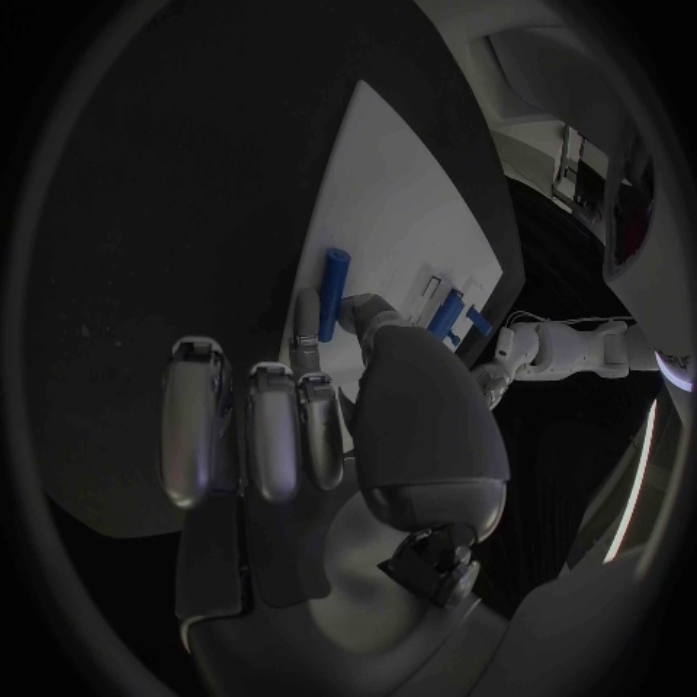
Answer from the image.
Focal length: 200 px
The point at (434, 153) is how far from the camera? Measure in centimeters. 11 cm
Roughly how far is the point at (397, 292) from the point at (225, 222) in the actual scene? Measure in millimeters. 141 mm
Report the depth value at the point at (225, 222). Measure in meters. 0.08 m
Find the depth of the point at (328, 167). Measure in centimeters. 9 cm
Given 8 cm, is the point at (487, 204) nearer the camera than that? no
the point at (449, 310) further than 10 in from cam no
